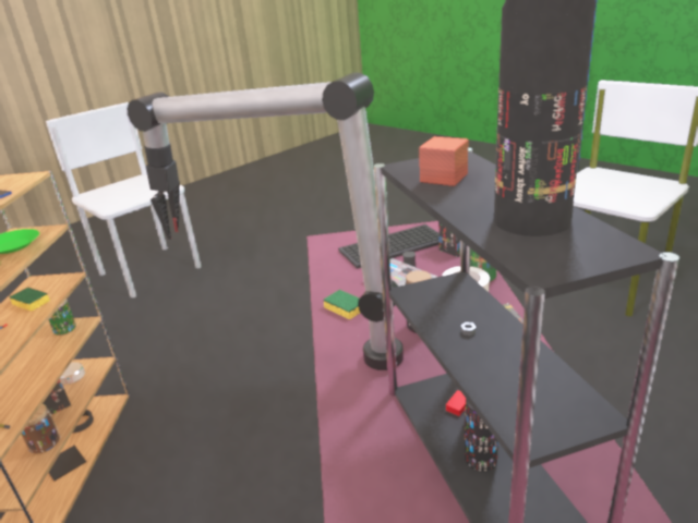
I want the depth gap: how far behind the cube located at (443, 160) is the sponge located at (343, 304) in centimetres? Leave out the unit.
59.0
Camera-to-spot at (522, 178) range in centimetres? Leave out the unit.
59.8
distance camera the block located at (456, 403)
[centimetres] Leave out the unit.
102.6
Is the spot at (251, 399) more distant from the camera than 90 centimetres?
yes
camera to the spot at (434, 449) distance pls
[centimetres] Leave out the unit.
95.4
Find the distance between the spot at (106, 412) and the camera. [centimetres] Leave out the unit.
206.1
